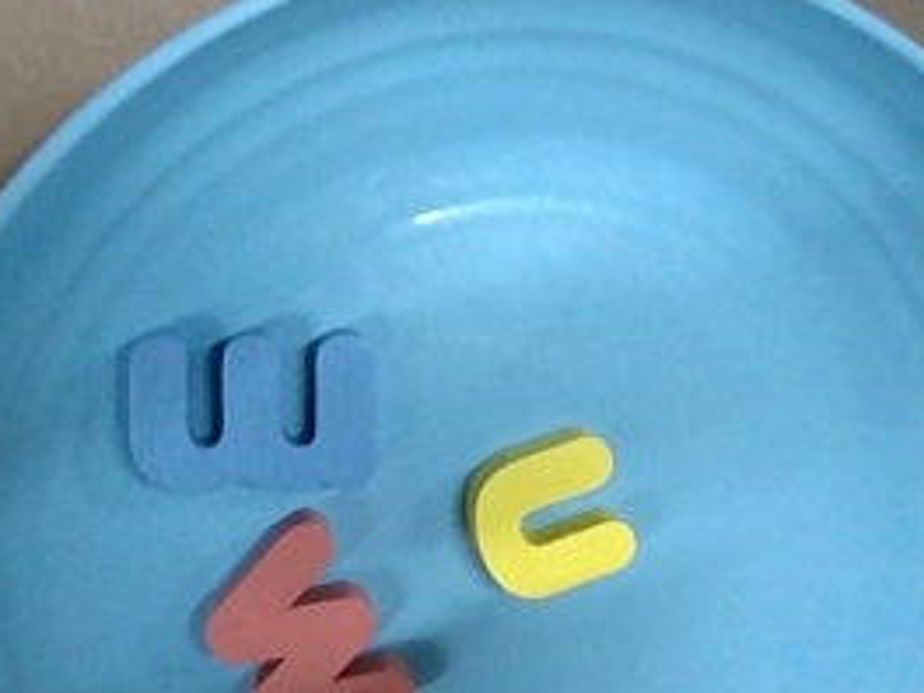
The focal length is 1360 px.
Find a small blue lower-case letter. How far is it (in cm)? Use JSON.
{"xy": [250, 446], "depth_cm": 20.1}
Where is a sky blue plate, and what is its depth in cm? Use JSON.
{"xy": [621, 183], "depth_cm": 21.2}
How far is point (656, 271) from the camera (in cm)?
21.6
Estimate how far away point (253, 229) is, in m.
0.201
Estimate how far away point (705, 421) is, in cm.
22.1
